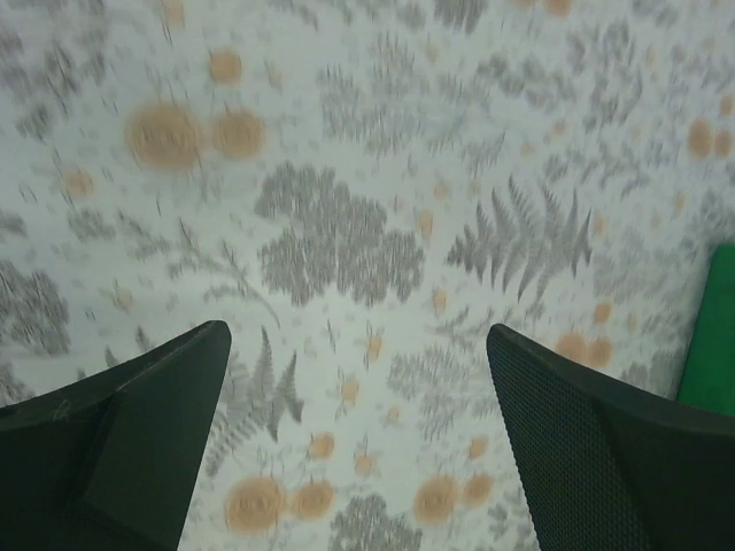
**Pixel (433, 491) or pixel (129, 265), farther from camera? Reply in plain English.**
Pixel (433, 491) is the more distant one.

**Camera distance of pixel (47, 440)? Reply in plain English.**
About 6.5 centimeters.

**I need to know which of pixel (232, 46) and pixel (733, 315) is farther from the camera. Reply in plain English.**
Pixel (733, 315) is deeper.

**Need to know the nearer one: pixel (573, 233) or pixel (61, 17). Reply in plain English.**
Pixel (61, 17) is closest.

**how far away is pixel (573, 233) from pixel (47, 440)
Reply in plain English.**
Straight line: 40.4 centimeters.

